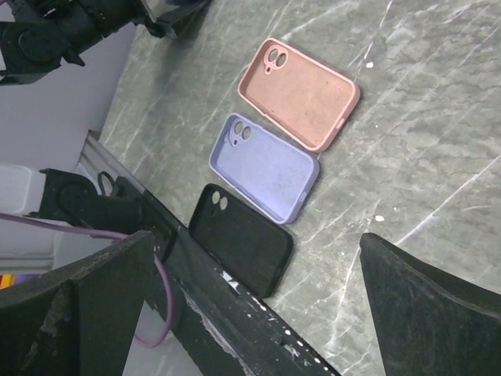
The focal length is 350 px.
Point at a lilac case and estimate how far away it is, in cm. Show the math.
Pixel: (268, 170)
Opposite edges: (244, 197), (279, 137)
Size in the image = √((279 - 244)² + (197 - 137)²) = 69 px
True size ≈ 7.7 cm
Depth = focal length · true size / size in the image = 350 · 7.7 / 69 = 39.1 cm
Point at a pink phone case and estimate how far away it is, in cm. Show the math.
Pixel: (302, 95)
Opposite edges: (275, 125), (316, 62)
Size in the image = √((316 - 275)² + (125 - 62)²) = 75 px
True size ≈ 7.7 cm
Depth = focal length · true size / size in the image = 350 · 7.7 / 75 = 35.9 cm
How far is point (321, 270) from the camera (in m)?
0.33
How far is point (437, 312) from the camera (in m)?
0.08
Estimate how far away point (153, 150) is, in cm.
55.4
